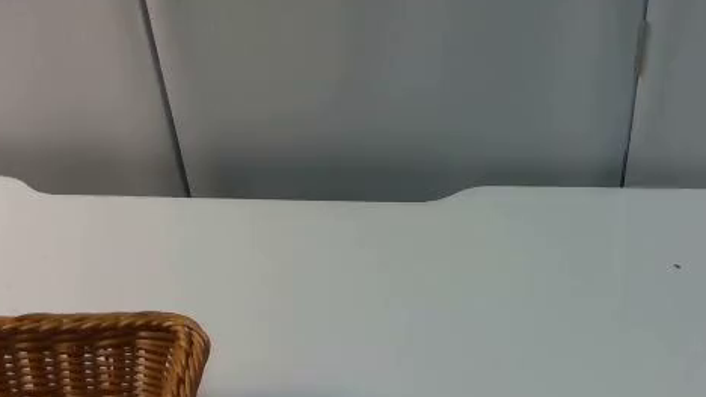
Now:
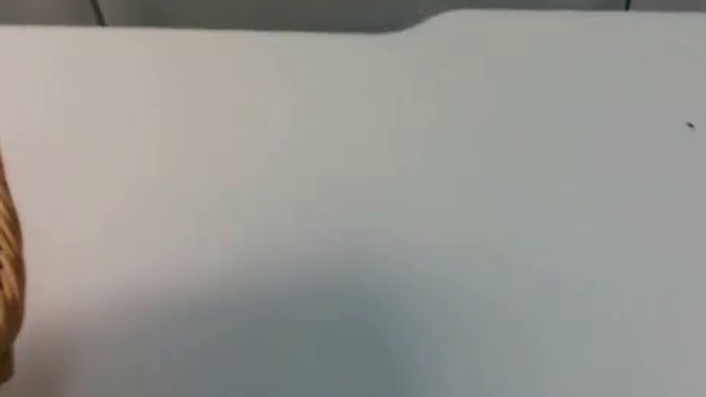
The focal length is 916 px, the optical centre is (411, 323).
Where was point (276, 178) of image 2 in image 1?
[335, 298]
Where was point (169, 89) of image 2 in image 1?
[248, 237]
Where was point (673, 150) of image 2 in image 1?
[665, 281]
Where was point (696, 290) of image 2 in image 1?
[689, 380]
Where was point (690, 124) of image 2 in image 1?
[677, 265]
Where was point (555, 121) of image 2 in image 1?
[566, 260]
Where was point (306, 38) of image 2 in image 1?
[361, 203]
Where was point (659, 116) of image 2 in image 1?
[652, 258]
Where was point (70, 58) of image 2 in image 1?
[167, 215]
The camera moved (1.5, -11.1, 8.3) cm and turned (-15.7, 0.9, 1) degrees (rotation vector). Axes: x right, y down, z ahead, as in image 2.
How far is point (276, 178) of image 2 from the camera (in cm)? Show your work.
In image 1: (335, 298)
Lens distortion: small
Without the rotation = (335, 298) rotated by (15.7, -0.9, -1) degrees = (314, 40)
Parallax in y = 40 − 178 = -138 px
Pixels from centre = 40 − 323 = -283 px
Depth = (focal length × move down − pixels from centre × move ahead) ÷ parallax = (916 × (-11.1) − (-283) × 8.3) ÷ (-138) = (-10167.6 − (-2348.9)) ÷ (-138) = -7818.7 ÷ (-138) = 56.7 cm
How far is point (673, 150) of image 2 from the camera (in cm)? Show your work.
In image 1: (665, 281)
Lens distortion: small
Without the rotation = (665, 281) rotated by (15.7, -0.9, -1) degrees = (659, 16)
Parallax in y = 16 − 150 = -134 px
Pixels from centre = 16 − 323 = -307 px
Depth = (focal length × move down − pixels from centre × move ahead) ÷ parallax = (916 × (-11.1) − (-307) × 8.3) ÷ (-134) = (-10167.6 − (-2548.1)) ÷ (-134) = -7619.5 ÷ (-134) = 56.9 cm
